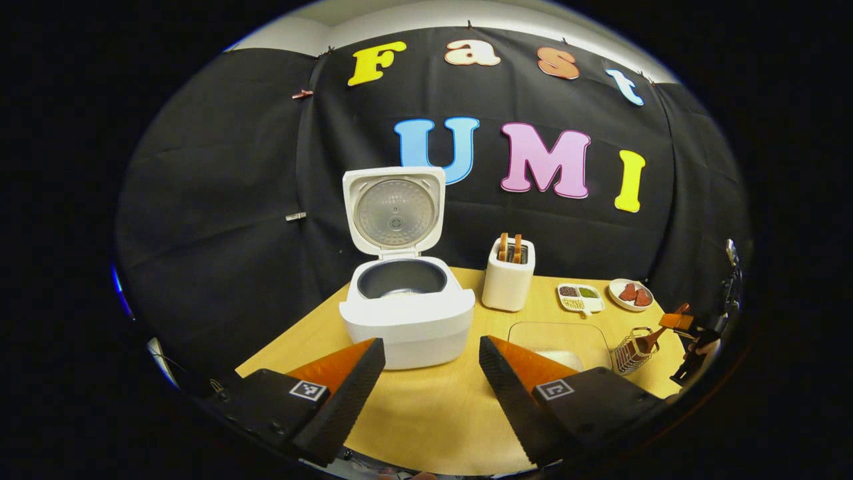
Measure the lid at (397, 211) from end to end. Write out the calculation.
Actual size ≈ 23.3 cm
Opposite edges: (347, 215), (442, 209)
Size in the image = √((442 − 347)² + (215 − 209)²) = 95 px
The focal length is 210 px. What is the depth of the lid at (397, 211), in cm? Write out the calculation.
Distance from the camera = focal length × actual size ÷ size in the image = 210 × 23.3 ÷ 95 = 51.5 cm
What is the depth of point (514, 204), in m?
0.73
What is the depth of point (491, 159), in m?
0.70
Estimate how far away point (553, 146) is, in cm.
60.5
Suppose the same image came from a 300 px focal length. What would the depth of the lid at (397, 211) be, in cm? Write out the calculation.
Distance from the camera = focal length × actual size ÷ size in the image = 300 × 23.3 ÷ 95 = 73.6 cm
